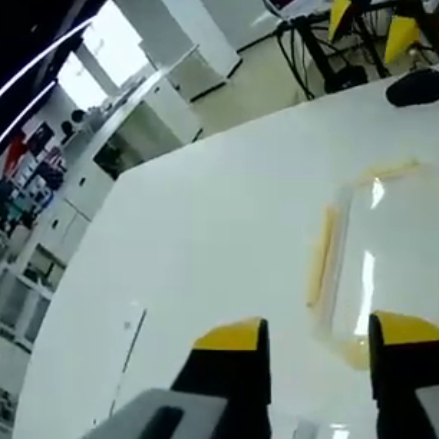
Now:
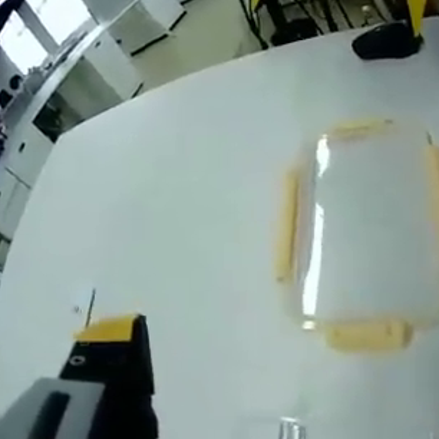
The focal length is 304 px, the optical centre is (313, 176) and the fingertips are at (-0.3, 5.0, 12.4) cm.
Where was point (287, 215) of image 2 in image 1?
[321, 248]
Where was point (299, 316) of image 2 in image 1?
[324, 338]
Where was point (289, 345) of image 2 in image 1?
[314, 363]
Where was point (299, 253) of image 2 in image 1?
[328, 281]
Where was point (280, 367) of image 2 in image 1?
[303, 383]
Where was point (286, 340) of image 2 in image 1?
[312, 360]
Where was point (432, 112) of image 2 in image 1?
out of view
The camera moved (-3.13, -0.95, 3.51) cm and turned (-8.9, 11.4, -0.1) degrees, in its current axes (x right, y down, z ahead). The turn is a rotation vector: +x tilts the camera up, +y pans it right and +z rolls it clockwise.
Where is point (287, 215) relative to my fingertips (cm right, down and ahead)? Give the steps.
In image 1: (321, 248)
Lens distortion: small
Corrected for the turn = (321, 248) rotated by (8.9, -11.4, 0.1) degrees = (260, 200)
Parallax in x = 260 - 287 = -27 px
Pixels from centre = 260 - 313 = -53 px
Depth = (focal length * move right - pixels from centre * move ahead) / parallax = (304 * (-3.13) - (-53) * 3.51) / (-27) = (-951.52 - (-186.03)) / (-27) = -765.49 / (-27) = 28.4 cm
Right of the camera = (x - centre x) * depth / focal length = (287 - 313) * 28.4 / 304 = -2.4 cm
Down from the camera = (y - centre y) * depth / focal length = (215 - 176) * 28.4 / 304 = 3.6 cm
From the fingertips = (right, down, depth) - fingertips = (-2.4, 3.6, 28.4) - (-0.3, 5.0, 12.4) = (-2.1, -1.4, 16.0) cm
Between the fingers? no
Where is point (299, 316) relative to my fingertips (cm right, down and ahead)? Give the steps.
In image 1: (324, 338)
Lens distortion: too large to triangulate
Depth: about 23.7 cm
Right of the camera: about -1.2 cm
Down from the camera: about 11.8 cm
From the fingertips = (right, down, depth) - fingertips = (-1.2, 11.8, 23.7) - (-0.3, 5.0, 12.4) = (-0.9, 6.8, 11.3) cm
Between the fingers? no
